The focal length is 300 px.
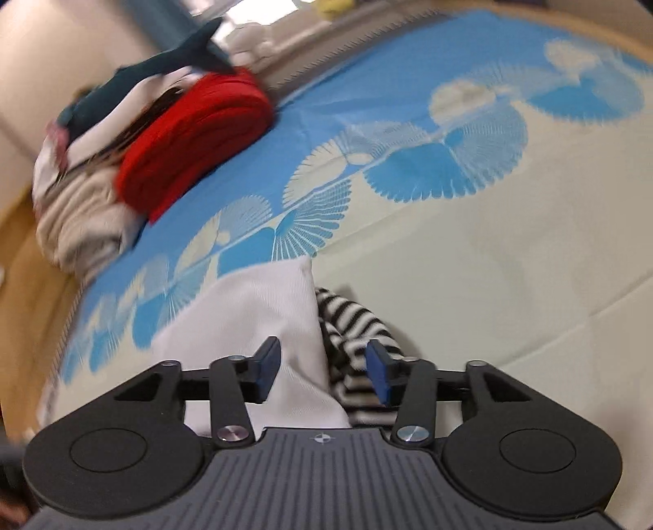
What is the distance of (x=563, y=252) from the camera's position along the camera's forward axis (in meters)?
0.217

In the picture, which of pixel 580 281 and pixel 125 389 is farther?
pixel 580 281

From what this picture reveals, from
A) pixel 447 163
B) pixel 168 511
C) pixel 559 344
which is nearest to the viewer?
pixel 168 511

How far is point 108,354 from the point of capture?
625mm

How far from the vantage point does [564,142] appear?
10.45 inches

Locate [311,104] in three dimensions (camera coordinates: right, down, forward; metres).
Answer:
(-0.028, -0.466, 0.743)

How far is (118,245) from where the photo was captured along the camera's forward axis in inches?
36.97

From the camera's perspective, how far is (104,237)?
0.912 m

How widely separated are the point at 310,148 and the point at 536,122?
1.405ft

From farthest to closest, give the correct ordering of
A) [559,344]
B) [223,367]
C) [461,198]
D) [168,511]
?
[461,198]
[559,344]
[223,367]
[168,511]

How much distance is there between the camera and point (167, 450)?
0.048 metres

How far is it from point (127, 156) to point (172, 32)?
43.50 inches

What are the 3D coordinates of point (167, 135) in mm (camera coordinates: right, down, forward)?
(-437, -399, 725)

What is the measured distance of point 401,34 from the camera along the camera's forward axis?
30.90 inches

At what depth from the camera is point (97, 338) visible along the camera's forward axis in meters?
0.729

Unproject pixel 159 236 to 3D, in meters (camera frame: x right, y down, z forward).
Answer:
(-0.485, -0.118, 0.822)

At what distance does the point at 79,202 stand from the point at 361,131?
3.409ft

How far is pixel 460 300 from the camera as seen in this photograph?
258mm

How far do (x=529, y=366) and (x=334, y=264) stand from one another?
247 millimetres

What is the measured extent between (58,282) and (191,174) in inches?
34.68

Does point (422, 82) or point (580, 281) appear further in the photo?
point (422, 82)

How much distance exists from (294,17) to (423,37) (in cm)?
96.4

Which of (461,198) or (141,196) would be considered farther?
(141,196)
